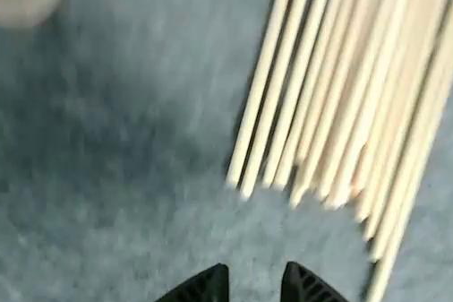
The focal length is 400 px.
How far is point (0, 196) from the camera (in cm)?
16.8
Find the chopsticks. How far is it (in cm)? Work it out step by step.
Position in the image: (346, 108)
Opposite edges: (249, 92), (431, 150)
Apparent size = √((431 - 249)² + (150 - 92)²) = 191 px
Real size ≈ 8.9 cm
Depth = focal length · real size / apparent size = 400 · 8.9 / 191 = 18.6 cm
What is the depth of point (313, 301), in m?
0.109
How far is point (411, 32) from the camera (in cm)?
19.7
